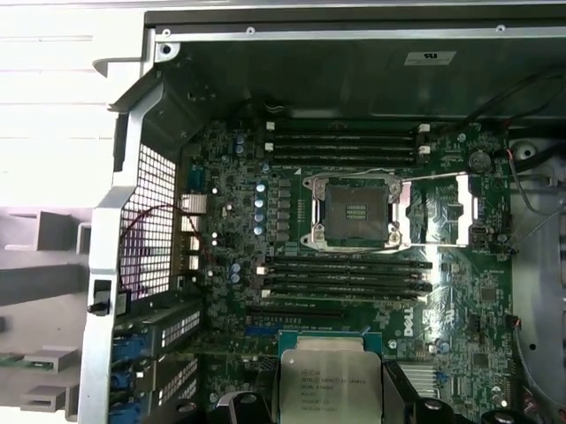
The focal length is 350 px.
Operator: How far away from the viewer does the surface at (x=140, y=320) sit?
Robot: 229 mm
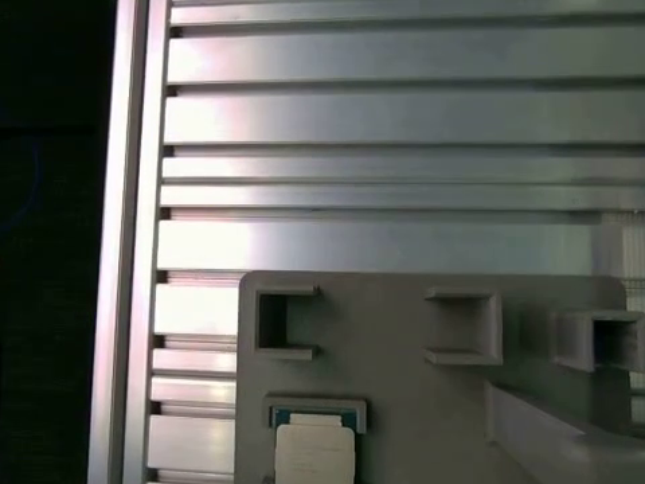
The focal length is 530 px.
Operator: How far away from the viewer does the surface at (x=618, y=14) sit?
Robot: 323 mm
